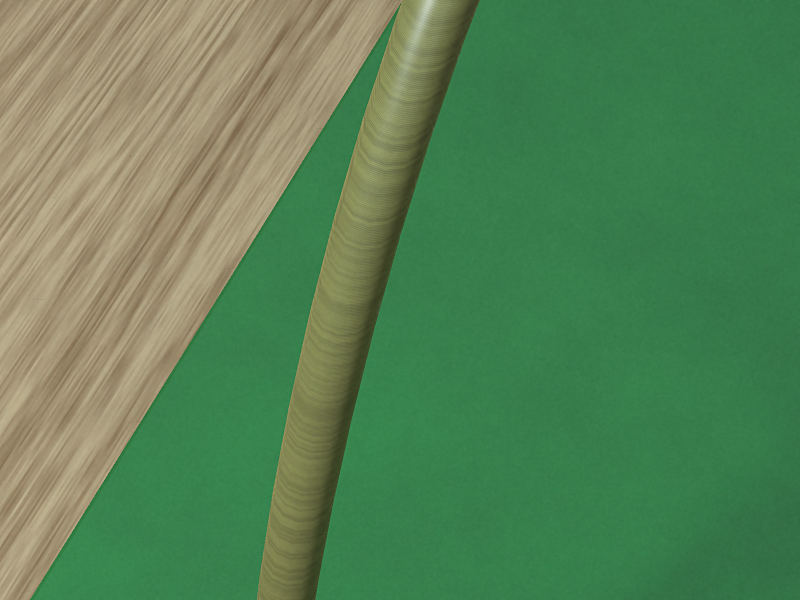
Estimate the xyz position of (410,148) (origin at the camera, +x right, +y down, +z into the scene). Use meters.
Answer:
(0.002, -0.030, 0.420)

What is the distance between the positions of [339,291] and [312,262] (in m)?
0.407

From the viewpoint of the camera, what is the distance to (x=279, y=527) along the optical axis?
1.599ft

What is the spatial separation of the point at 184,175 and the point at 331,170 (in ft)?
2.771

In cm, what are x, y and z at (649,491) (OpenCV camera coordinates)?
(9.4, 7.2, 79.4)

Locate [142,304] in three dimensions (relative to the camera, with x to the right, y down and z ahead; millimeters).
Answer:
(-199, 3, 1633)

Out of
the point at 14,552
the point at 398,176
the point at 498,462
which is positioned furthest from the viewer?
the point at 14,552

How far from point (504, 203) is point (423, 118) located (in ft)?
1.470

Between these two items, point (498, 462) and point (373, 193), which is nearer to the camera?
point (373, 193)

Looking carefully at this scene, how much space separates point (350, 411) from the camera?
18.24 inches

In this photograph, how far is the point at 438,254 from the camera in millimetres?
849

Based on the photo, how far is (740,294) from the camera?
84.4cm

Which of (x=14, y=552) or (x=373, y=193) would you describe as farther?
(x=14, y=552)

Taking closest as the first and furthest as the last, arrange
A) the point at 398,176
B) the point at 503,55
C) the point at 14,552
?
the point at 398,176 < the point at 503,55 < the point at 14,552

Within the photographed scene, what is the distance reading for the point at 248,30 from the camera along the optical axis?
5.859 ft

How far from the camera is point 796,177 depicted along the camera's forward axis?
877 mm

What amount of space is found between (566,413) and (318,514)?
33.9 cm

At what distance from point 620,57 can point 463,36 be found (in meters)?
0.504

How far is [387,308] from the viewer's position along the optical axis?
83.4cm

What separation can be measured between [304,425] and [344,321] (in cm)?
3.2

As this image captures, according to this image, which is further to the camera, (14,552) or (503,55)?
(14,552)

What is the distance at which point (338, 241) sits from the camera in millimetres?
434

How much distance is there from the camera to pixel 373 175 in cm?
42.4
